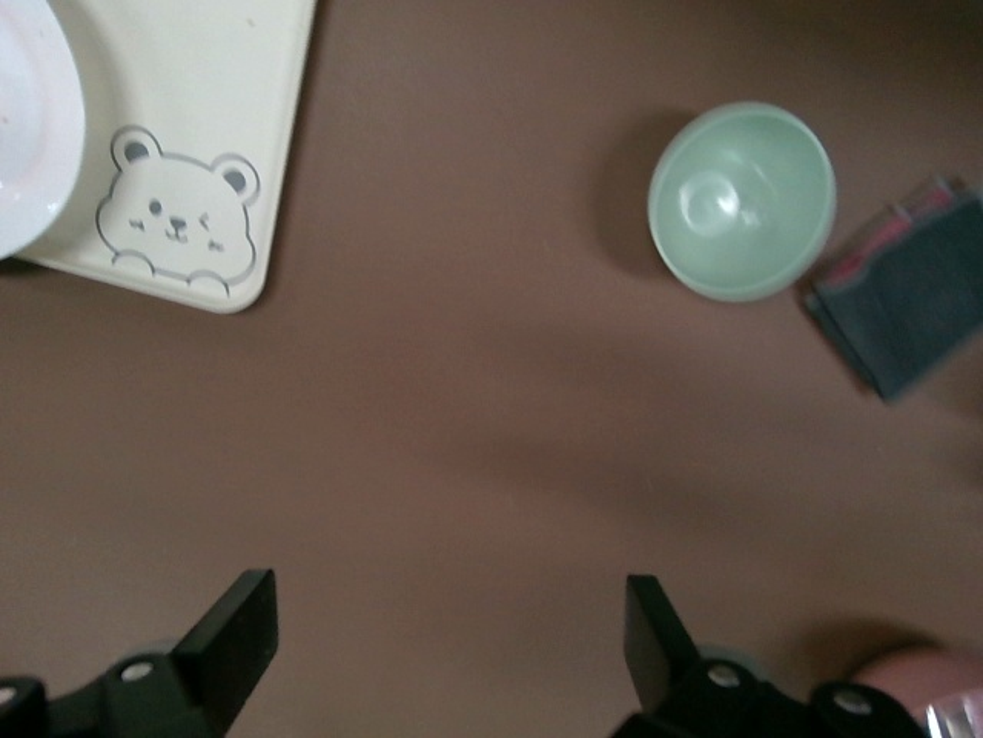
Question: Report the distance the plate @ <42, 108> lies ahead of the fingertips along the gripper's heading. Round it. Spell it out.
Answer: Ten inches

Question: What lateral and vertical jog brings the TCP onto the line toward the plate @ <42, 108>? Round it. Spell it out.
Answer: Left: twelve inches, up: eight inches

